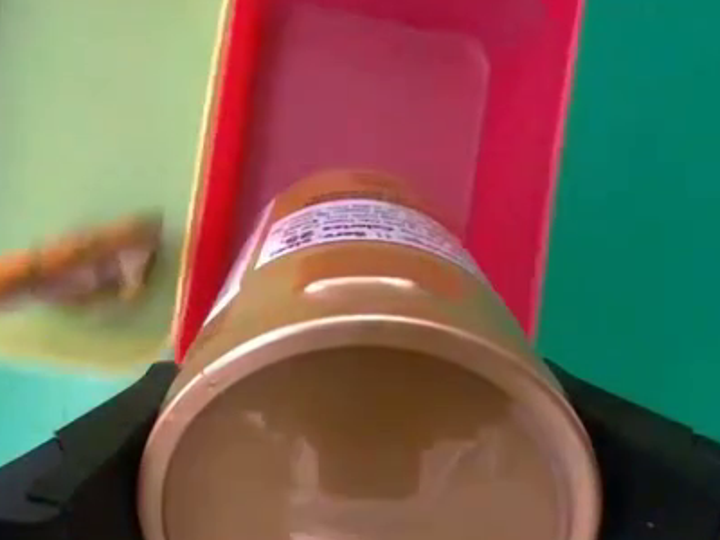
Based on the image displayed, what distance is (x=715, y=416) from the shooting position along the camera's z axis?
0.996 feet

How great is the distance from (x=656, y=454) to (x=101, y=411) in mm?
72

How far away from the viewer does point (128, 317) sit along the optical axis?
9.25 inches

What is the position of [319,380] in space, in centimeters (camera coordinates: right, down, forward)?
(-0.5, 1.4, 7.4)

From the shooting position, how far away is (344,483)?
80mm

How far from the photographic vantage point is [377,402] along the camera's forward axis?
7.6 centimetres

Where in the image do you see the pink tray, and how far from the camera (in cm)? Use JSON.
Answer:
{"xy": [434, 69], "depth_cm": 25.9}

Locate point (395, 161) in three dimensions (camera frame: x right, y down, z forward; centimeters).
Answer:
(1.4, -4.6, 25.5)

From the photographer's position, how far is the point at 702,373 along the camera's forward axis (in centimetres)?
30.2

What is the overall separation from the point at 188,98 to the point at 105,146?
40 millimetres

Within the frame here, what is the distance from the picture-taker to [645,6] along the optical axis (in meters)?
0.290

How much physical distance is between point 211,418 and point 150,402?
1.5 centimetres

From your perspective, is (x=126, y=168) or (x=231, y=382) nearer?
(x=231, y=382)

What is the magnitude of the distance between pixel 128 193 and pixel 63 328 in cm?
6.3

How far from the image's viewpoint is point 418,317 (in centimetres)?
6.9

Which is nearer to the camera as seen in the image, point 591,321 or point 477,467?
point 477,467

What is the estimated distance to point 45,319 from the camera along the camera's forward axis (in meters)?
0.228
